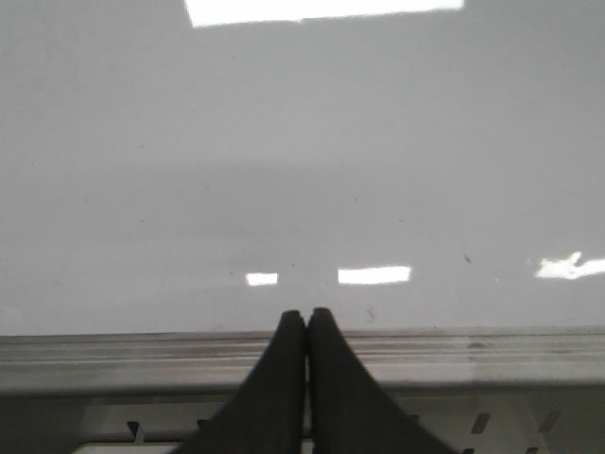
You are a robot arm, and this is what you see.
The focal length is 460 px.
please estimate depth for pixel <228, 198>
(Unit: cm) Number only. 16.5
Compute the norm of the vector from pixel <479, 313> to pixel <567, 282>. (Unit: cm) Number only. 3.2
Pixel <228, 198> and pixel <52, 296>: distance? (Unit: cm) Number only. 7.0
please estimate depth for pixel <393, 70>
(Unit: cm) Number only. 16.6
How far does pixel <202, 45> sit from pixel <476, 119>? (Unit: cm) Number only. 10.1
